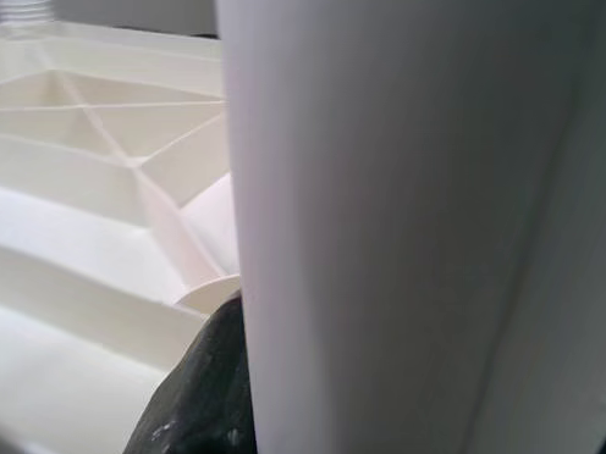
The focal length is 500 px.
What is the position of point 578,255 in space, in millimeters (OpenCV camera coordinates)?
(26, 3, 45)

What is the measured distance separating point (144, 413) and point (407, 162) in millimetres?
47

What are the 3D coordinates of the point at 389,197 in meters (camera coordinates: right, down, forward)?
(0.008, -0.003, 0.043)

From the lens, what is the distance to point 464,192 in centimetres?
4.2

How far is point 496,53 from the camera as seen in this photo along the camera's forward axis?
0.04 metres

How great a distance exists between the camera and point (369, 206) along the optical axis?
0.04 m

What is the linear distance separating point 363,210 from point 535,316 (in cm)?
2.1

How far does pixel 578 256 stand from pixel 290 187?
2.8 centimetres

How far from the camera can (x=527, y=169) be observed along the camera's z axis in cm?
4.0

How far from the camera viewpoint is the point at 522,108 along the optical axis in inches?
1.48

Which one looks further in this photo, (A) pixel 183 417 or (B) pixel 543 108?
(A) pixel 183 417

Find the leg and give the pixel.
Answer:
(436, 233)

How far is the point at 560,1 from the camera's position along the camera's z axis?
0.112ft

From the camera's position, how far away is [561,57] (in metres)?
0.04

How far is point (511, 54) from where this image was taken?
0.118 feet
